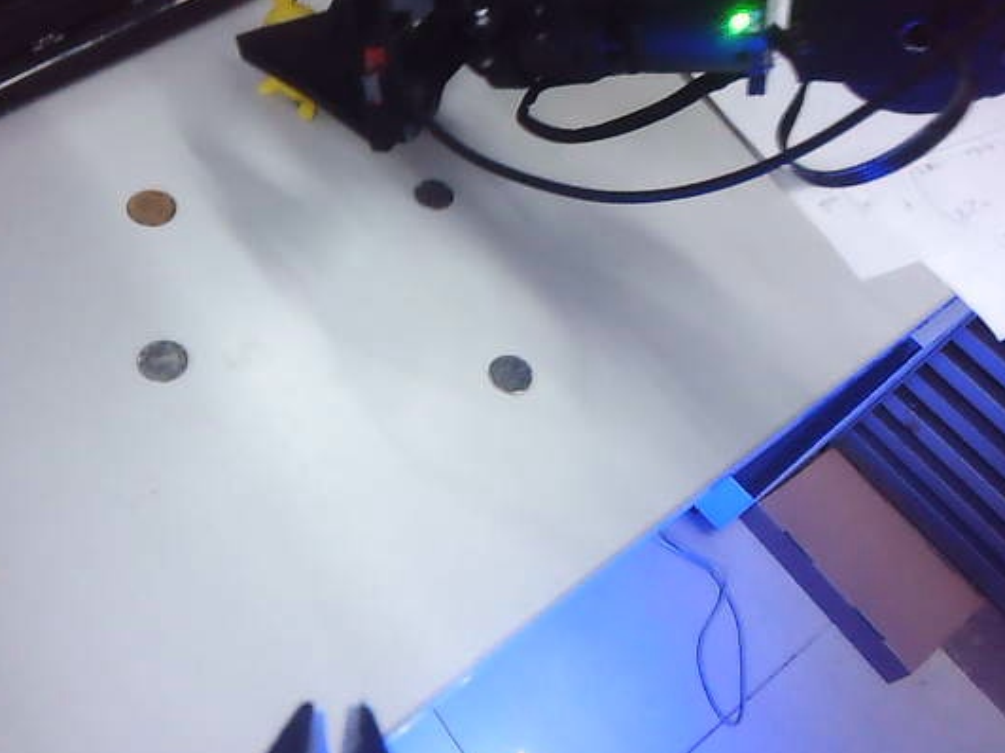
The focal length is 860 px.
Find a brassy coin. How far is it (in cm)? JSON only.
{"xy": [152, 207], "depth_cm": 37.6}
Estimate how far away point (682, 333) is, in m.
0.382
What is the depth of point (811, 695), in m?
1.036
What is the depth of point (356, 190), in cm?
40.0
